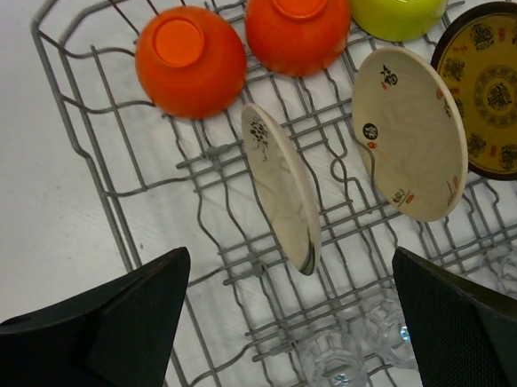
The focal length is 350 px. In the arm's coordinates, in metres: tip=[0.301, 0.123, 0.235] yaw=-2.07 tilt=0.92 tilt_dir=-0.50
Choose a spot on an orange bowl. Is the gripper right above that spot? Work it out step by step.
Orange bowl: at (190, 59)
Going straight down, the gripper lands at: (290, 227)
Error right in the image ~ -0.089 m
Error up in the image ~ 0.150 m
Image right, in the arm's axes = (cos(yaw), sin(yaw)) = (cos(-2.07), sin(-2.07)) = (-0.479, -0.878)
Image up, in the arm's axes = (-sin(yaw), cos(yaw)) = (0.878, -0.479)
Move = error right * image right + error up * image up = -0.089 * (-0.479, -0.878) + 0.150 * (0.878, -0.479) = (0.174, 0.006) m
Target = tip + move = (0.301, 0.123) + (0.174, 0.006) = (0.475, 0.129) m
Length of the move = sqrt(0.174**2 + 0.006**2) = 0.174 m
Lined up (within 0.02 m)? 0.174 >= 0.02, so no
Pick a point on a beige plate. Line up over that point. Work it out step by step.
Beige plate: at (407, 123)
Going straight down, the gripper lands at: (290, 227)
Error right in the image ~ 0.101 m
Error up in the image ~ 0.091 m
Image right, in the arm's axes = (cos(yaw), sin(yaw)) = (cos(-2.07), sin(-2.07)) = (-0.479, -0.878)
Image up, in the arm's axes = (-sin(yaw), cos(yaw)) = (0.878, -0.479)
Move = error right * image right + error up * image up = 0.101 * (-0.479, -0.878) + 0.091 * (0.878, -0.479) = (0.032, -0.132) m
Target = tip + move = (0.301, 0.123) + (0.032, -0.132) = (0.333, -0.009) m
Length of the move = sqrt(0.032**2 + (-0.132)**2) = 0.136 m
Lined up before moving (within 0.02 m)? 0.136 >= 0.02, so no
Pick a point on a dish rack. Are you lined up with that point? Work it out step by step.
Dish rack: at (172, 177)
Going straight down, the gripper lands at: (290, 227)
Error right in the image ~ -0.124 m
Error up in the image ~ 0.053 m
Image right, in the arm's axes = (cos(yaw), sin(yaw)) = (cos(-2.07), sin(-2.07)) = (-0.479, -0.878)
Image up, in the arm's axes = (-sin(yaw), cos(yaw)) = (0.878, -0.479)
Move = error right * image right + error up * image up = -0.124 * (-0.479, -0.878) + 0.053 * (0.878, -0.479) = (0.106, 0.083) m
Target = tip + move = (0.301, 0.123) + (0.106, 0.083) = (0.407, 0.206) m
Length of the move = sqrt(0.106**2 + 0.083**2) = 0.135 m
Lined up (within 0.02 m)? 0.135 >= 0.02, so no
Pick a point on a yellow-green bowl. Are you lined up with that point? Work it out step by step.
Yellow-green bowl: at (393, 11)
Going straight down, the gripper lands at: (290, 227)
Error right in the image ~ 0.098 m
Error up in the image ~ 0.207 m
Image right, in the arm's axes = (cos(yaw), sin(yaw)) = (cos(-2.07), sin(-2.07)) = (-0.479, -0.878)
Image up, in the arm's axes = (-sin(yaw), cos(yaw)) = (0.878, -0.479)
Move = error right * image right + error up * image up = 0.098 * (-0.479, -0.878) + 0.207 * (0.878, -0.479) = (0.135, -0.185) m
Target = tip + move = (0.301, 0.123) + (0.135, -0.185) = (0.436, -0.062) m
Length of the move = sqrt(0.135**2 + (-0.185)**2) = 0.229 m
Lined up (within 0.02 m)? 0.229 >= 0.02, so no
